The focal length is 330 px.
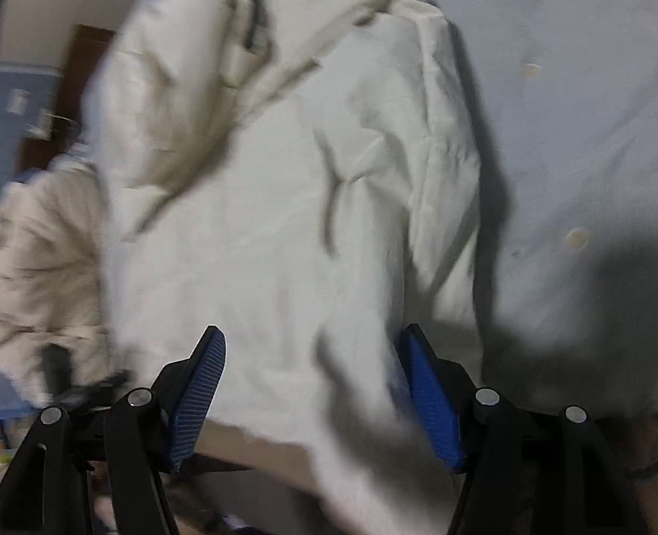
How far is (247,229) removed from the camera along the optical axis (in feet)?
0.81

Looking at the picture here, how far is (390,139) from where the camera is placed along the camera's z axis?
156 millimetres

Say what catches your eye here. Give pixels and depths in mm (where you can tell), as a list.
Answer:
- sheet [609, 129]
- jacket [274, 203]: 225 mm

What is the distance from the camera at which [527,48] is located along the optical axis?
12.5 cm

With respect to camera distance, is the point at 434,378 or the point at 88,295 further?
the point at 88,295

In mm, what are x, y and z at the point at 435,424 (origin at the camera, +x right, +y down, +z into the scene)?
(31, 45, 84)

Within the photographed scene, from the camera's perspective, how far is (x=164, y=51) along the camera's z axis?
0.671 ft

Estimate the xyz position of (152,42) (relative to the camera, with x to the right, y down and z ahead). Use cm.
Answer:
(-15.5, -19.8, 20.8)

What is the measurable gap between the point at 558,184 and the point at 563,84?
0.184 ft

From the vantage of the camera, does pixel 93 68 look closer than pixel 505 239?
No

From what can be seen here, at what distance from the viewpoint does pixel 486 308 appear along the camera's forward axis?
160 mm

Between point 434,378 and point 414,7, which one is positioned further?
point 414,7

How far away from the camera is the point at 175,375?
0.09 m

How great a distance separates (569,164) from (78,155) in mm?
1662

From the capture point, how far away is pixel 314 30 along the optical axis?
0.19 meters

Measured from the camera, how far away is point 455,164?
0.14 meters

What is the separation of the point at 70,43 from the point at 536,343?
159.9cm

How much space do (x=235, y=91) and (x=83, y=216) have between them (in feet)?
2.72
